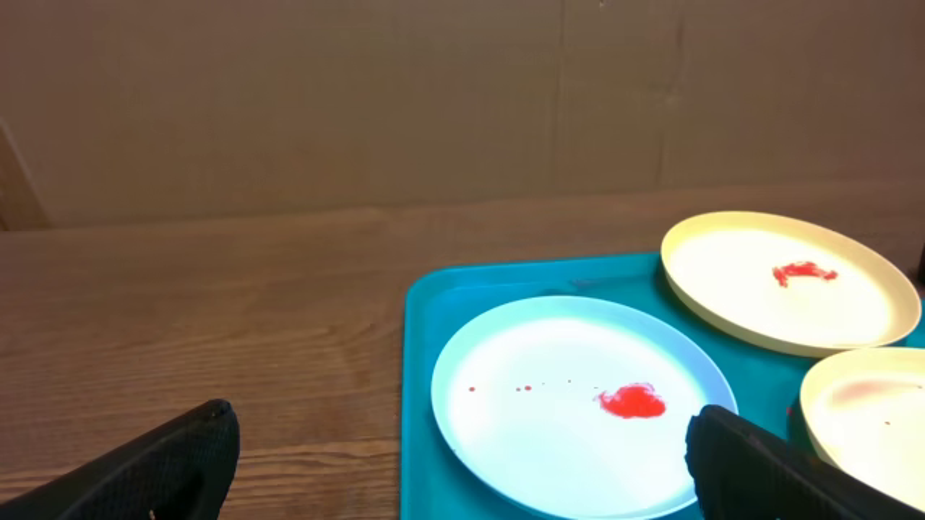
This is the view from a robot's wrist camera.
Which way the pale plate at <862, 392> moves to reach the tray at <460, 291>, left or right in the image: left.
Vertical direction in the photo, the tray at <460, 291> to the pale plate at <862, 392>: down.
